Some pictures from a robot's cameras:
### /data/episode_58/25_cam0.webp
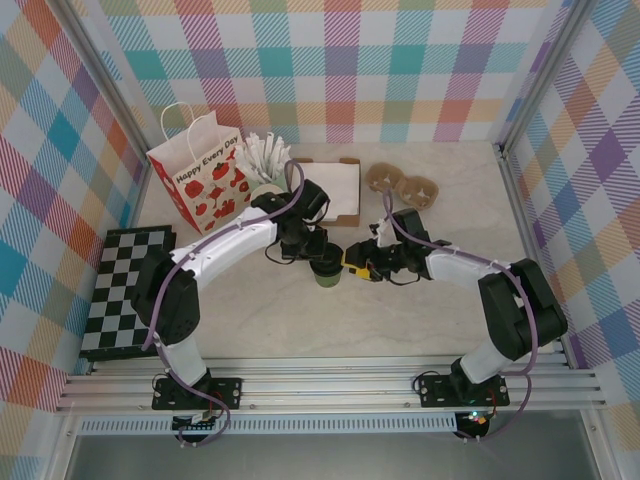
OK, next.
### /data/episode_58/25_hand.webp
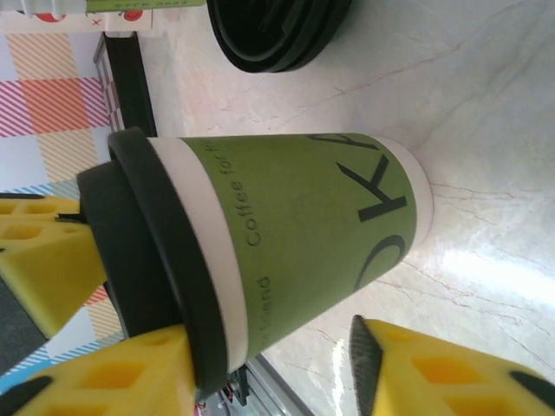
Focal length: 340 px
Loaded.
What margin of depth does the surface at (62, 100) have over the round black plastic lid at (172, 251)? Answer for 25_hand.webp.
51.6 centimeters.
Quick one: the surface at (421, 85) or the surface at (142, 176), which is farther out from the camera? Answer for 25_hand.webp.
The surface at (421, 85).
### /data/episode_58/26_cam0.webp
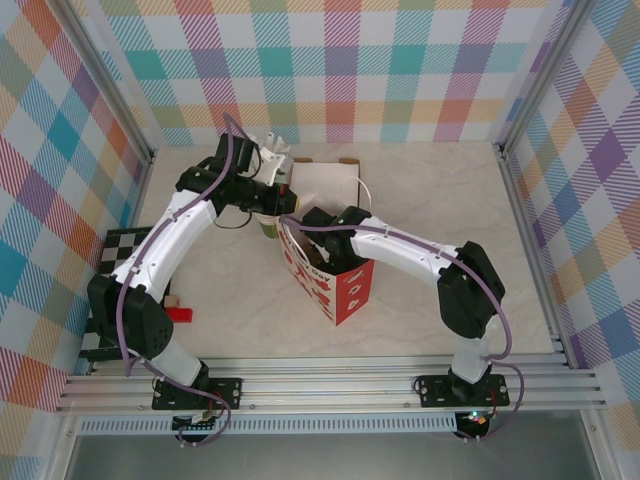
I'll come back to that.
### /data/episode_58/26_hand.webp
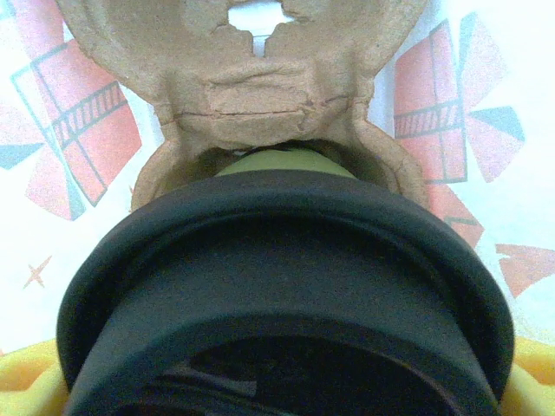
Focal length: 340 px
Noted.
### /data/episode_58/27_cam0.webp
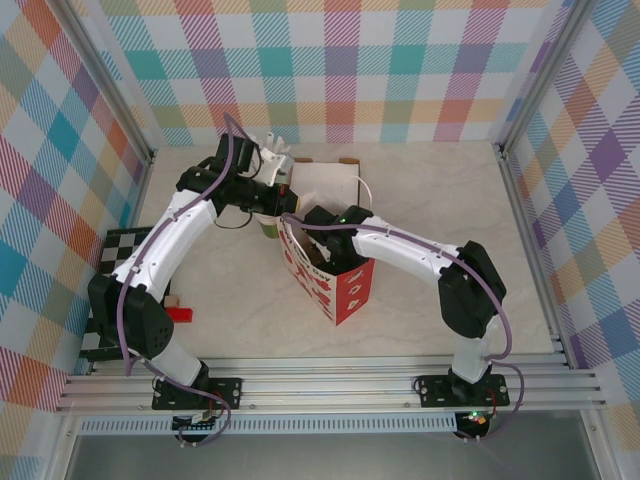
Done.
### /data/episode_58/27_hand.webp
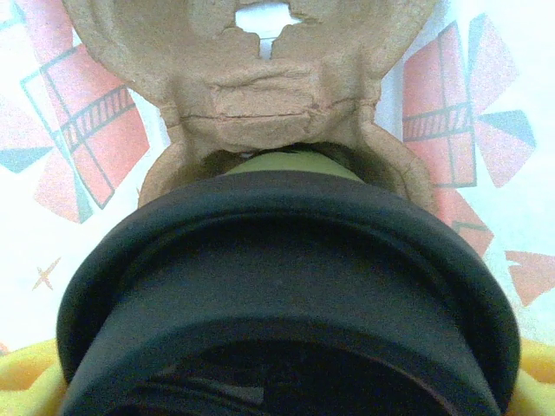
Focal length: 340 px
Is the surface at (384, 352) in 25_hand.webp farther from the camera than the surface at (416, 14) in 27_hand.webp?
No.
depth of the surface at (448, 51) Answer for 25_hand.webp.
11.9 centimeters.
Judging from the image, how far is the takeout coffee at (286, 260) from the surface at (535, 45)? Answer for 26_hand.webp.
14.3 centimeters.
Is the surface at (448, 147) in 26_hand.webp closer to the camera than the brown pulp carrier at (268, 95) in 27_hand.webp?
No.
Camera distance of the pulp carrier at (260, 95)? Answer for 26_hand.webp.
12.8 centimeters.
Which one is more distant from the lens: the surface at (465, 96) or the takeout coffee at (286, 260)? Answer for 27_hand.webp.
The surface at (465, 96).
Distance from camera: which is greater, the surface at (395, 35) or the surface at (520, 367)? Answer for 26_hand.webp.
The surface at (395, 35).
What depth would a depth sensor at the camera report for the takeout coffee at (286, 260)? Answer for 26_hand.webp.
5.9 centimeters.
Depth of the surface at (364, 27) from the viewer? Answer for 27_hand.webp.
12.2 centimeters.
